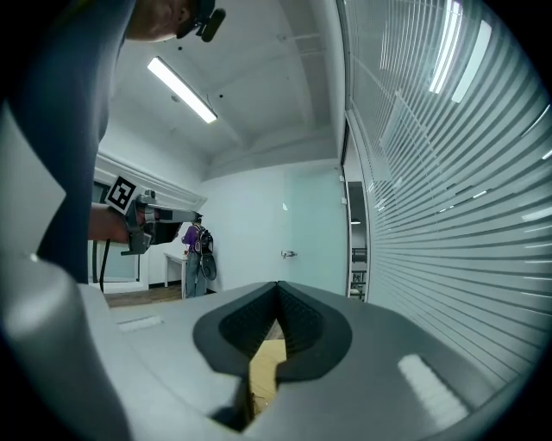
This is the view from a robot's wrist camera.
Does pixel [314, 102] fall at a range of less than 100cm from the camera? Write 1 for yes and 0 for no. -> 0
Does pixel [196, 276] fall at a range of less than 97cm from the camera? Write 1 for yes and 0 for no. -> 0
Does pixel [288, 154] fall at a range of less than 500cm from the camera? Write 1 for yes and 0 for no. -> 1
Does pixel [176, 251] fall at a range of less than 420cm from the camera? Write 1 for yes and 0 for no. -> 1
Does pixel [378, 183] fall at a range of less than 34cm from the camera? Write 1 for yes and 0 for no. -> 0
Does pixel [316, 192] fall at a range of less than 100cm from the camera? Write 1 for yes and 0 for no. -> 0
